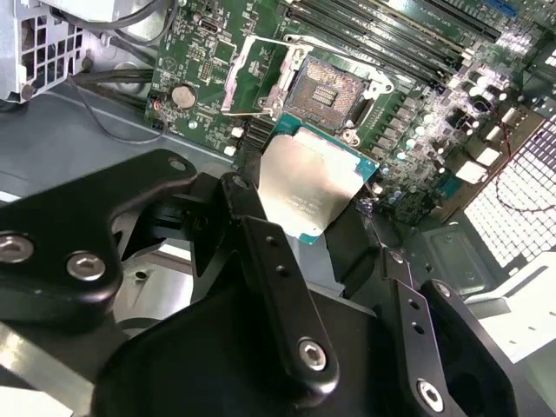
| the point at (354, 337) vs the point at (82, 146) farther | the point at (82, 146) |
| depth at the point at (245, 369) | 6.3 cm |
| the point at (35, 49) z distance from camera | 23.0 cm |
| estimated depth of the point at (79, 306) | 5.7 cm |
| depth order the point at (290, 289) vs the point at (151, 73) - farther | the point at (151, 73) |
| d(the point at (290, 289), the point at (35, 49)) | 25.9 cm |
